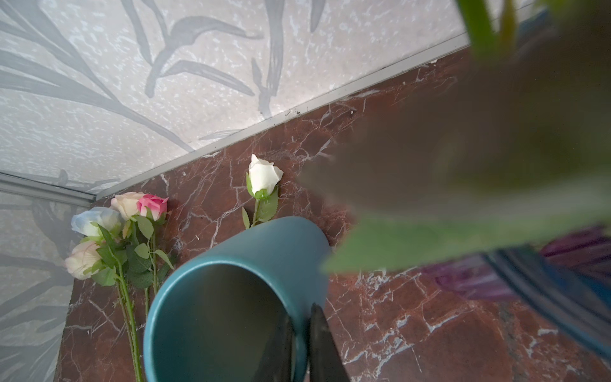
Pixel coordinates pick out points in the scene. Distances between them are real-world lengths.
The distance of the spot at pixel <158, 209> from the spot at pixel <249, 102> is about 0.26 meters.
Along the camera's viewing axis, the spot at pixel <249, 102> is 0.39 meters out.
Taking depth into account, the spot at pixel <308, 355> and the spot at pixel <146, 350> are 0.07 meters apart.
